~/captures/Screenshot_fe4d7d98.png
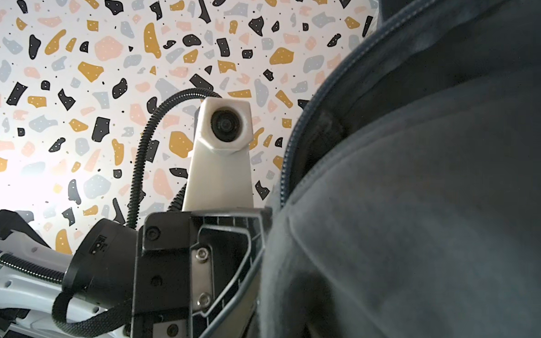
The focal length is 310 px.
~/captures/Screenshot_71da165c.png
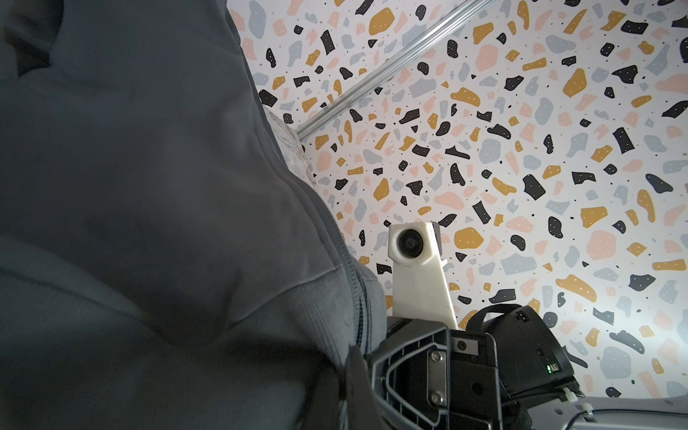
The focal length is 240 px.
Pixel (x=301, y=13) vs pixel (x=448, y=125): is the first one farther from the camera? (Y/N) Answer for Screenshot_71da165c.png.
N
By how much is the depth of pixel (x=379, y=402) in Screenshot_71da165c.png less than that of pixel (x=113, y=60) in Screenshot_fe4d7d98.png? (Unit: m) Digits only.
0.606
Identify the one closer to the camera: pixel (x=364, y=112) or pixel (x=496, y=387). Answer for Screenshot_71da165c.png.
pixel (x=496, y=387)
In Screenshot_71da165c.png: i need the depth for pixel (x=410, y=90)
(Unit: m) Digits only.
0.684
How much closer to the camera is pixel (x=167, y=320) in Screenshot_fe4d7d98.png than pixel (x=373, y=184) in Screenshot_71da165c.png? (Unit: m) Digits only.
0.541
